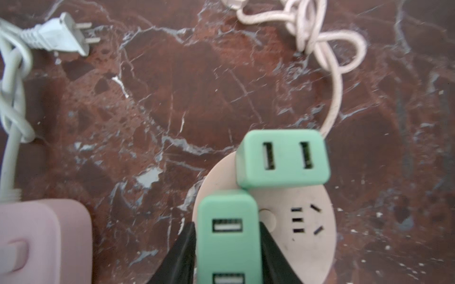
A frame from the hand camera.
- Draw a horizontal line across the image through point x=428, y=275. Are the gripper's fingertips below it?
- No.
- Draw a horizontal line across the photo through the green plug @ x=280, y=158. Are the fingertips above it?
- No.
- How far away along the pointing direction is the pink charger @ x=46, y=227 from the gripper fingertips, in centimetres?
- About 0.7cm.
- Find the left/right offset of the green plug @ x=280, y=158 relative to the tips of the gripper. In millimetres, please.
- 26mm right.
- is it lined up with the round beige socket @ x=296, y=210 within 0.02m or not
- No.
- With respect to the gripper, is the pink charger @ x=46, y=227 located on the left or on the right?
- Left.
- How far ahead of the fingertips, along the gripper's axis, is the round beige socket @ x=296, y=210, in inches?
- About 0.6in.
